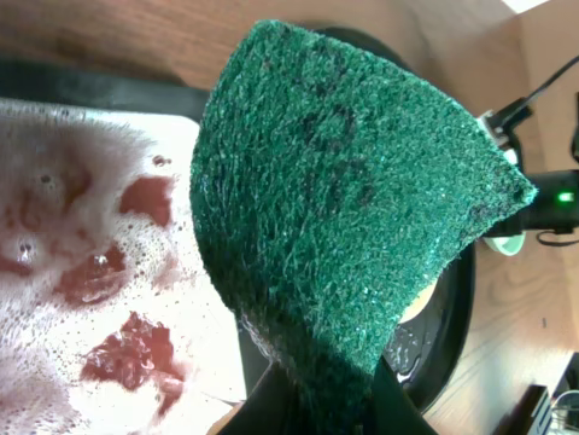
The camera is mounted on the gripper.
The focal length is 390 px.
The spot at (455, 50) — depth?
59.1 cm

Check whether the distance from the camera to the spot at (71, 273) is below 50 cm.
Yes

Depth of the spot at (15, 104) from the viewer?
19.0 cm

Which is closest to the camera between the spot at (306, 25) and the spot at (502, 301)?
The spot at (306, 25)

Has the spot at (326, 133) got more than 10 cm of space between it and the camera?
No

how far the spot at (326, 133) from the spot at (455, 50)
62.1 cm

